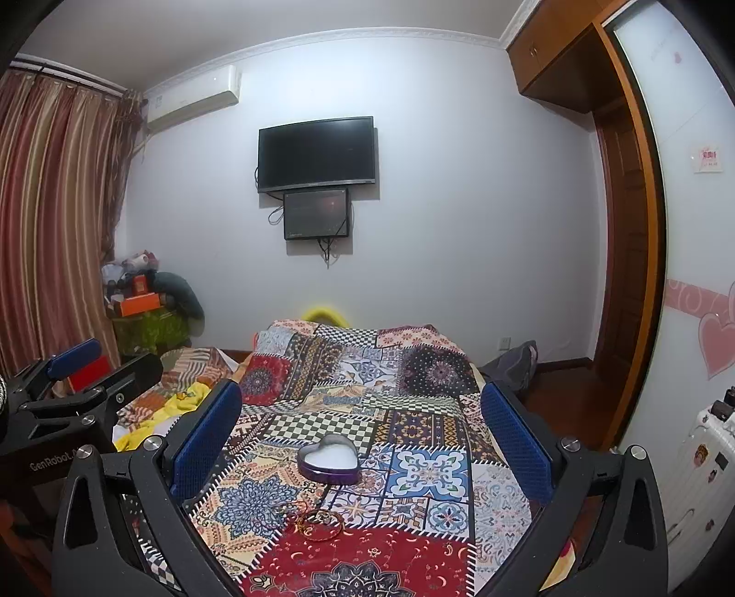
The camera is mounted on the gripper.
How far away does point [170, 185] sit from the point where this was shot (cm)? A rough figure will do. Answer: 168 centimetres or so.
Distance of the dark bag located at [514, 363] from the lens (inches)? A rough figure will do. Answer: Close to 58 inches.
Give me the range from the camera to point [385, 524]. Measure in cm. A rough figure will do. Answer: Point [385, 524] sits about 27 centimetres away.
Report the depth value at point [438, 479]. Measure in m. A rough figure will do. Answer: Its depth is about 0.37 metres.
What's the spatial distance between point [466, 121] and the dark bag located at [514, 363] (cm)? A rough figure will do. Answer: Somewhere around 154 centimetres.
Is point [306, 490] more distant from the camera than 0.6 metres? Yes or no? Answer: No.
